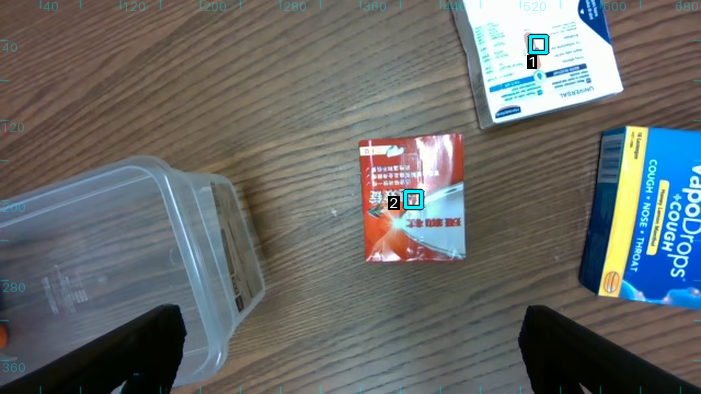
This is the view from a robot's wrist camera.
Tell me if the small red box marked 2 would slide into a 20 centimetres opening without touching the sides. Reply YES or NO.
YES
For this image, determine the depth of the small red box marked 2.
About 24.4 centimetres from the camera.
